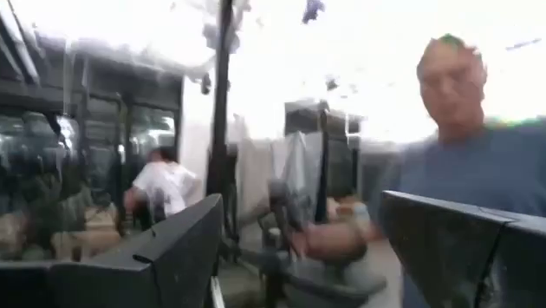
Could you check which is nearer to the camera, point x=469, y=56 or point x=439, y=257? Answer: Point x=439, y=257.
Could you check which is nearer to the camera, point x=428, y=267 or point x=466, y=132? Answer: Point x=428, y=267.
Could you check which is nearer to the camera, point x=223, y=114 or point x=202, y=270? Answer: Point x=202, y=270.
